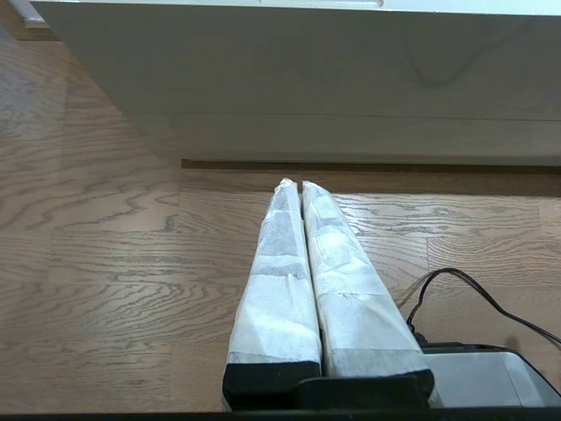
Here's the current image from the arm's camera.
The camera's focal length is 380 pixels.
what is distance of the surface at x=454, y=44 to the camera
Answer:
0.433m
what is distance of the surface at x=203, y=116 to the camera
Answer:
0.632m
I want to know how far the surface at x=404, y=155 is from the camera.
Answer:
0.866m
